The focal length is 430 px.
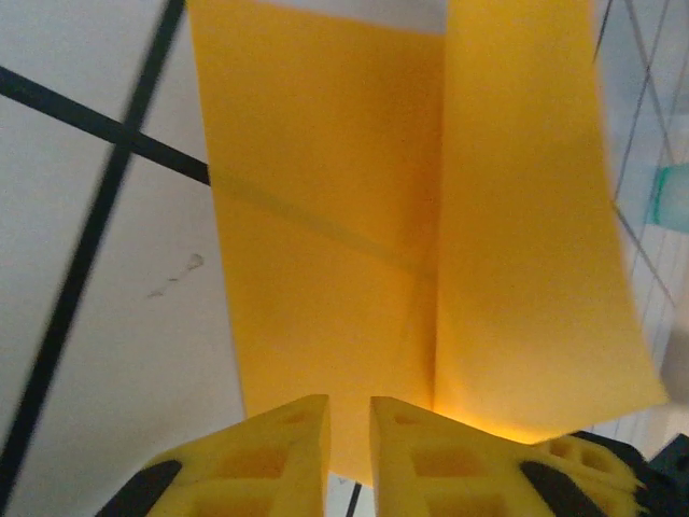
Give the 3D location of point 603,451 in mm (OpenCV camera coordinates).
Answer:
(97, 71, 157)

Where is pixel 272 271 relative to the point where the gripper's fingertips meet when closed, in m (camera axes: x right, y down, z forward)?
(-0.018, -0.032, 0.010)

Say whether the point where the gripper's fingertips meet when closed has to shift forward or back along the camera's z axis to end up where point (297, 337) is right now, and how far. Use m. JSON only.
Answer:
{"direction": "forward", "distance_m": 0.019}

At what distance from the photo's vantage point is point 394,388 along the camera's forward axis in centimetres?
14.5

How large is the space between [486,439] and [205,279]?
0.063 m

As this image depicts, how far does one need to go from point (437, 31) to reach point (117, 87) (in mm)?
99

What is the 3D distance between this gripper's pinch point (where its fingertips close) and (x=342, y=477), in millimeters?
54

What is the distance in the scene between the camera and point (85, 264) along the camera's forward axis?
7.5 centimetres

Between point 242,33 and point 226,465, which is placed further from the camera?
point 242,33

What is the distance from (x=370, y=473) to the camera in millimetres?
143

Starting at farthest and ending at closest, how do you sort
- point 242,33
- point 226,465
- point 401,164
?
point 401,164, point 242,33, point 226,465

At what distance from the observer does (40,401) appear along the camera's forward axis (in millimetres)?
73

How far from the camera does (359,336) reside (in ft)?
0.423

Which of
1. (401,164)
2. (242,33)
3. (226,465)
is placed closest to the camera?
(226,465)

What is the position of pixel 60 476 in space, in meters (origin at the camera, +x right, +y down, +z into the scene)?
(-0.052, 0.040, 0.078)

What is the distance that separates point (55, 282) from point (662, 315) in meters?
0.615

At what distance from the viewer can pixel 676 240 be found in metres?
0.493

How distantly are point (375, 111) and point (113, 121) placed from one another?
0.225ft

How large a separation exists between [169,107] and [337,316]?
0.223 ft

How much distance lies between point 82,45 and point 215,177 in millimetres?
31

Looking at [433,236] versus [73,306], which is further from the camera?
[433,236]

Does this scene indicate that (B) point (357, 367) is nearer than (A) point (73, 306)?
No

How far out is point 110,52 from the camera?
0.073 metres

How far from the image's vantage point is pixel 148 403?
0.285 ft

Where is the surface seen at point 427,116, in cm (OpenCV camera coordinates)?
(2.7, -4.6, 13.5)

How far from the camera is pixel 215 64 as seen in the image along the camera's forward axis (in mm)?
86

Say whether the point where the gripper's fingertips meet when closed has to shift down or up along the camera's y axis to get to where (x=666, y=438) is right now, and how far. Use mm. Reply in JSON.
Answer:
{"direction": "down", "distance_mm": 213}
